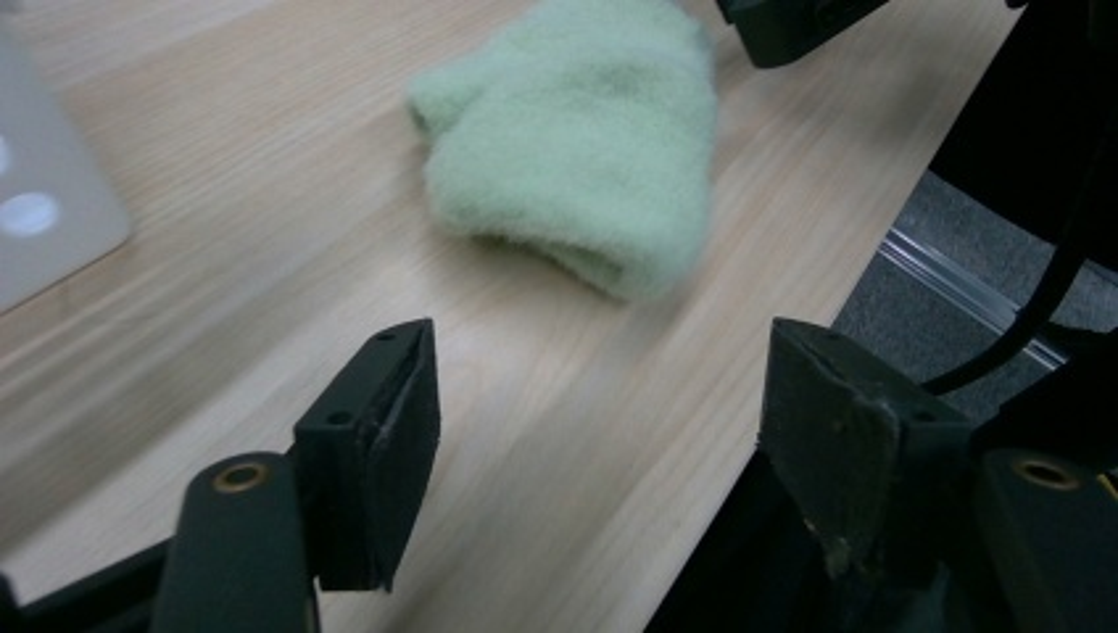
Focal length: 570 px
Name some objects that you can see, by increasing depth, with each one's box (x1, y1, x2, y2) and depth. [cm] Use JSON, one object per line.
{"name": "silver laptop", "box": [0, 16, 129, 311], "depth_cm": 11.0}
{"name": "light green fuzzy cloth", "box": [409, 0, 717, 298], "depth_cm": 14.7}

